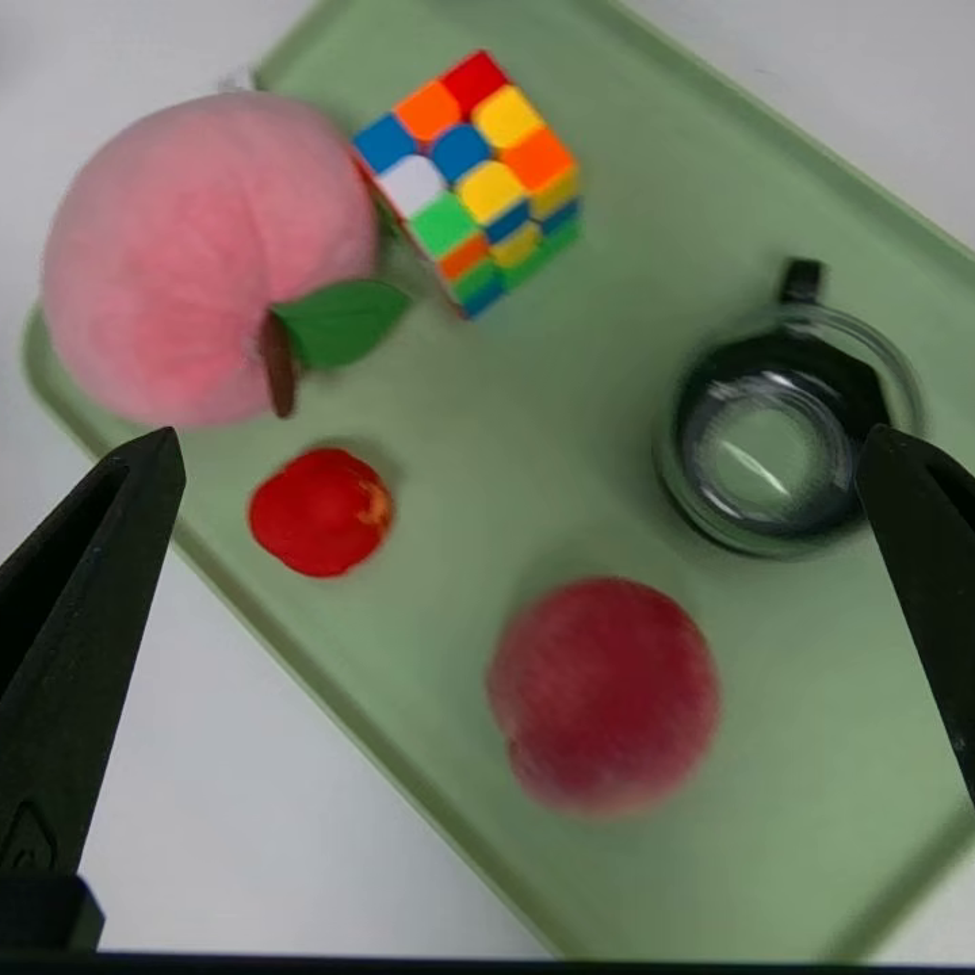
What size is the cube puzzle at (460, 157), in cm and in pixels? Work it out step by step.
Physical span: about 7.5 cm
Edges: (415, 92), (539, 268)
Span in pixels = sqrt((539 - 415)^2 + (268 - 92)^2) = 215 px
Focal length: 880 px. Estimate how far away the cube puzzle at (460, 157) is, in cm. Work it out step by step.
Depth = focal length * physical span / span in pixels = 880 * 7.5 / 215 = 30.7 cm
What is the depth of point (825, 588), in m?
0.299
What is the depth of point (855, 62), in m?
0.331
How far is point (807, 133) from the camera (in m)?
0.329
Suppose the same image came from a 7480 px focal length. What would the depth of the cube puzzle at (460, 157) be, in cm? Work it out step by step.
Depth = focal length * physical span / span in pixels = 7480 * 7.5 / 215 = 260.9 cm
